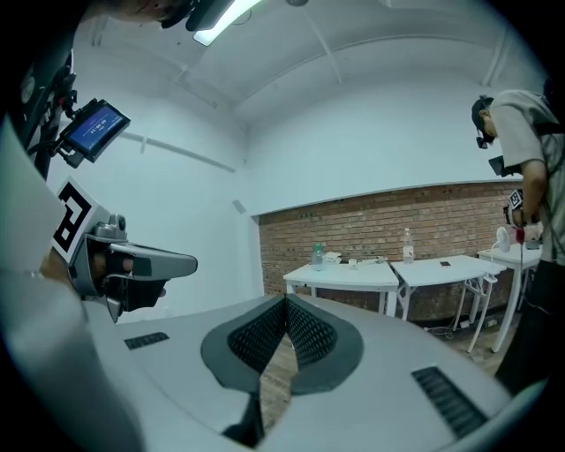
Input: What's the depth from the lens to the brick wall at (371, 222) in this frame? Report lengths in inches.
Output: 35.7 in
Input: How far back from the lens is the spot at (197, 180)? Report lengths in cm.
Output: 116.1 cm
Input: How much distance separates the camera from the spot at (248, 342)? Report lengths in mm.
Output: 66 mm
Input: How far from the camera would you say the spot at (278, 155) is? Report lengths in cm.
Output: 127.8 cm
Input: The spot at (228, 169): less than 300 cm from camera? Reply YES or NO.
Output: YES
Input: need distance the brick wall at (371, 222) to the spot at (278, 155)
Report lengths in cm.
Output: 106.7 cm
